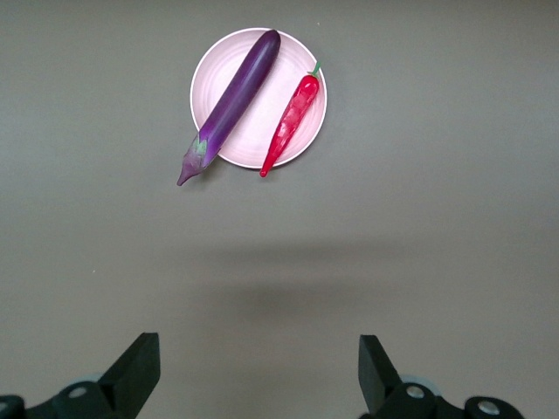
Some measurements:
Measured across, the eggplant at pixel (237, 100) comes to 3.7 cm.
At its longest, the eggplant at pixel (237, 100) measures roughly 24.9 cm.
Along the camera's viewing axis, the eggplant at pixel (237, 100) is 46.7 cm out.
